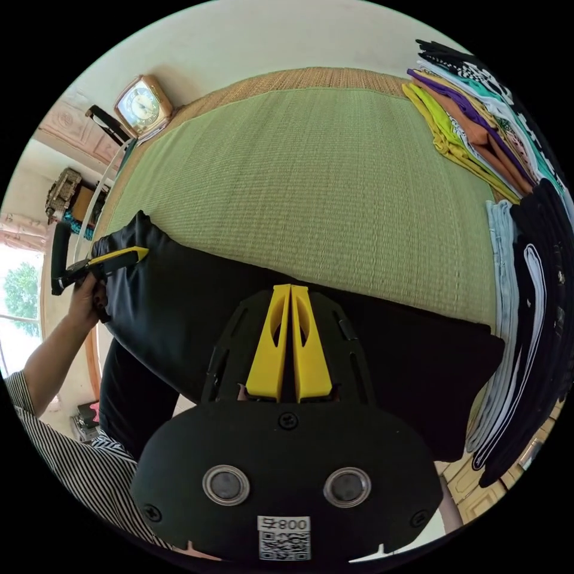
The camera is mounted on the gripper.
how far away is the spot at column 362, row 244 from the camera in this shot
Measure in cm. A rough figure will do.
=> 22 cm
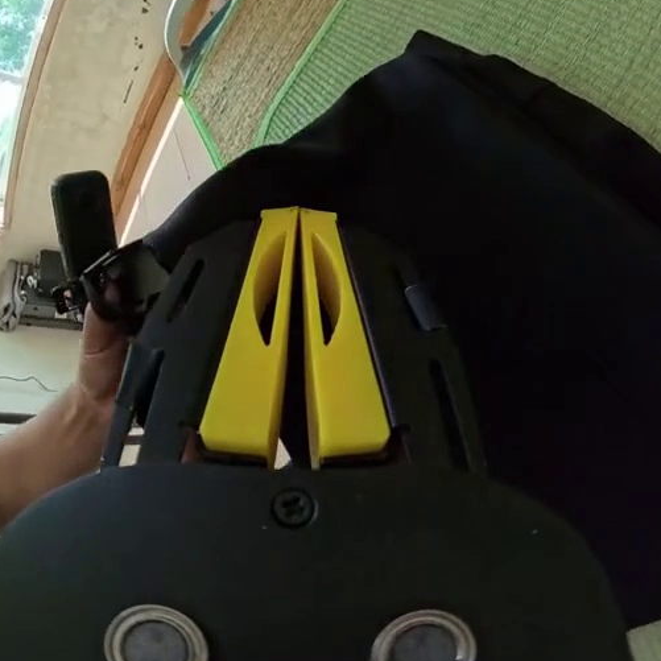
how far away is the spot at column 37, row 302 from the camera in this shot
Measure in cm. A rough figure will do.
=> 289 cm
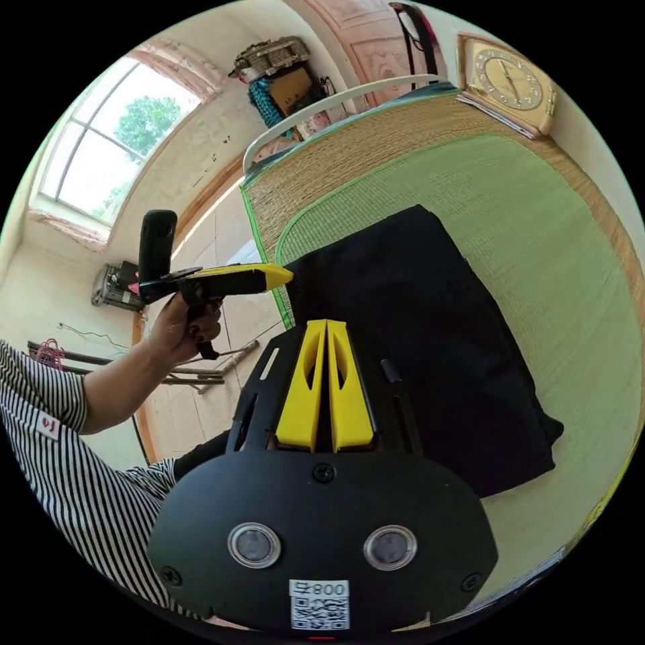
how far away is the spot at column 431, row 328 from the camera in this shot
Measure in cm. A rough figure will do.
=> 21 cm
